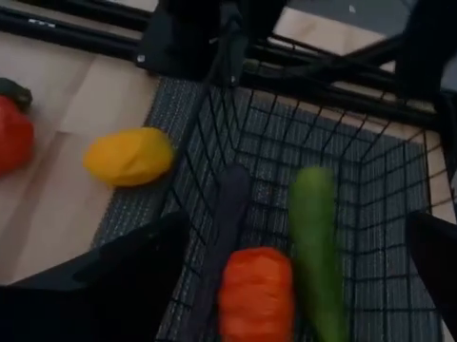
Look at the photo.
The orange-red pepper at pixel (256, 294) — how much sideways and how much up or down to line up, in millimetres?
25 to the left, 109 down
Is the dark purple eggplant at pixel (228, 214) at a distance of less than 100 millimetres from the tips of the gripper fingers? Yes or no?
no
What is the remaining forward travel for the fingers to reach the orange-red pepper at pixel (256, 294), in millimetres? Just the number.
89
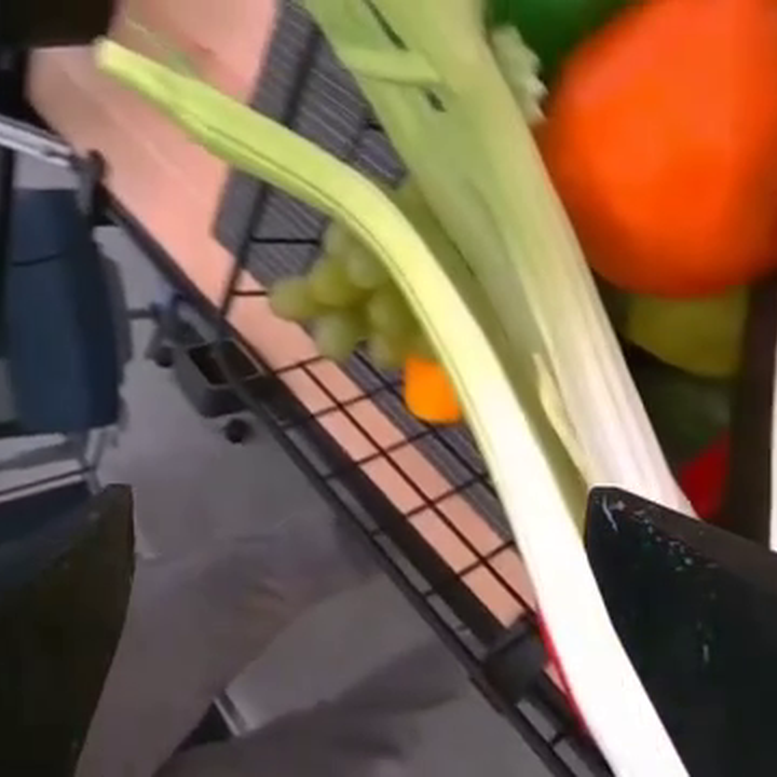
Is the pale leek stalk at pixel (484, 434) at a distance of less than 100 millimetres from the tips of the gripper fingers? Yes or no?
yes
